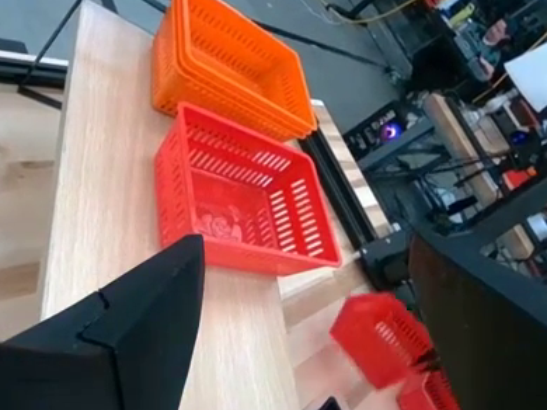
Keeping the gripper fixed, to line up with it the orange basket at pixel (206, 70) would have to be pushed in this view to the right.
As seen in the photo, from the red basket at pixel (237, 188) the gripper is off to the right.
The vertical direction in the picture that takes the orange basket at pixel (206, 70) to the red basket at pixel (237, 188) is down.
